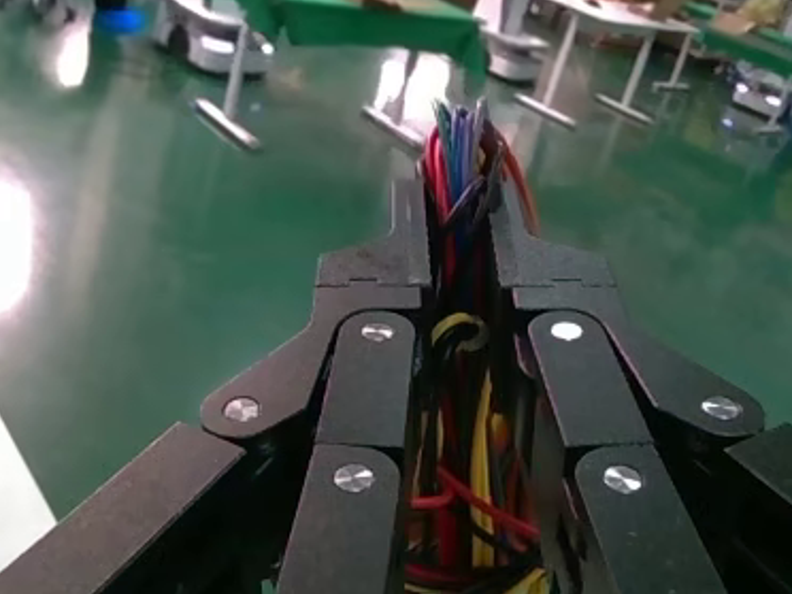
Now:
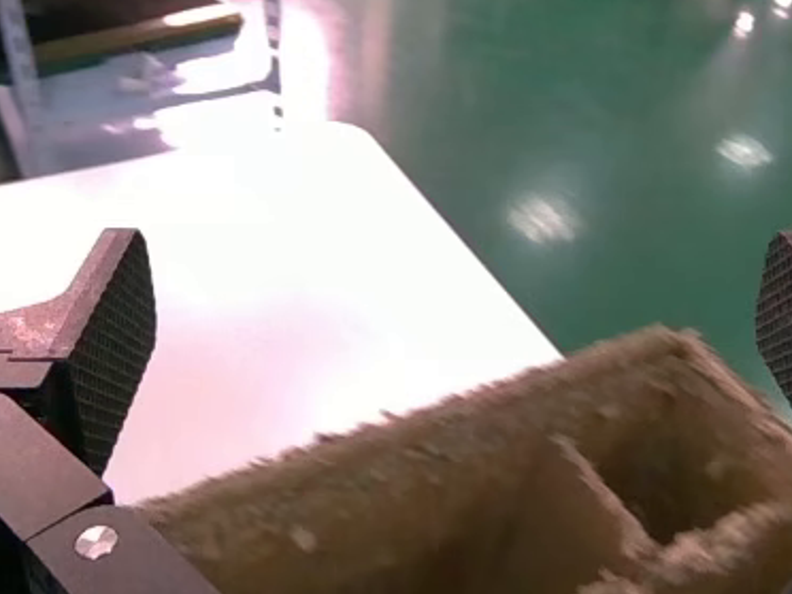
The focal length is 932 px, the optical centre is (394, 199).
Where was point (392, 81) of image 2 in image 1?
[72, 275]
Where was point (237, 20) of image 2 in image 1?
out of view
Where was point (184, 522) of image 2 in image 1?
out of view
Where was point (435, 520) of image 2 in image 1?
out of view
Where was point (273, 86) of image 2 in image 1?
out of view
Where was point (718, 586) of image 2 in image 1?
out of view
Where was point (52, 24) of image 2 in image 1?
out of view
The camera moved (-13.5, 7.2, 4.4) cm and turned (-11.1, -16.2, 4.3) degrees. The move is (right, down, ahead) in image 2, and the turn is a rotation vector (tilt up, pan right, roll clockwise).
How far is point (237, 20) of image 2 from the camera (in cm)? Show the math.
Match in image 1: out of view, so can't triangulate
Depth ≈ 191.1 cm
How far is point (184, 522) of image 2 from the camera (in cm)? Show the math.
Match in image 1: out of view, so can't triangulate
Depth ≈ 37.5 cm
